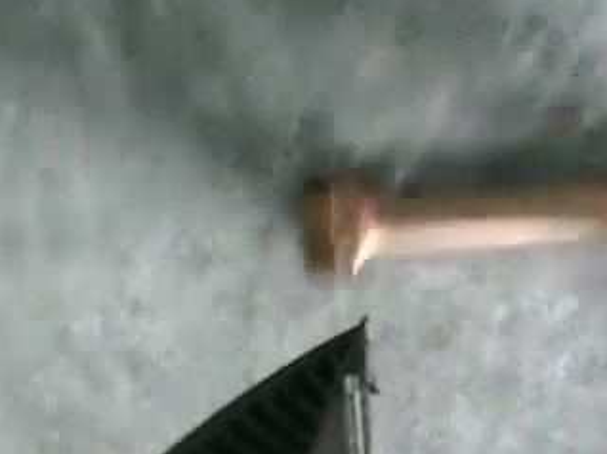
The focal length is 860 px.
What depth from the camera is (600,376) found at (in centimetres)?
14.2

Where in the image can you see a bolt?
(539, 214)

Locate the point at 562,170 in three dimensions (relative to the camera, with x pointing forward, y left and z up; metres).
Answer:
(0.132, -0.041, 0.009)

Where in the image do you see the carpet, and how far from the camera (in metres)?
[52, 39], 0.134 metres

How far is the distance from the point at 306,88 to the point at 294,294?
0.034m

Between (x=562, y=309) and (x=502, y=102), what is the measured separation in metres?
0.037

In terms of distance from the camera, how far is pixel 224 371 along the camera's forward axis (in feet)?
0.489

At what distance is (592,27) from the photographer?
4.91 inches

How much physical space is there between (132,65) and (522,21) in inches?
2.32

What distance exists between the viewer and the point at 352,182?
0.136m

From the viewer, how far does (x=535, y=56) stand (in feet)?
0.416

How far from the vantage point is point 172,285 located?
0.145 m

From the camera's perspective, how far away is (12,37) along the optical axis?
5.29 inches

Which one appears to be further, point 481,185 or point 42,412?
point 42,412

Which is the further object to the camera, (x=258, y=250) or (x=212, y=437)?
(x=258, y=250)

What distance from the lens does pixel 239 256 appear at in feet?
0.466

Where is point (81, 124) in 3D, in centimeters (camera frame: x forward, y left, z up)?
(13.8, 3.4, 1.6)

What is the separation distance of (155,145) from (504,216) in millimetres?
56
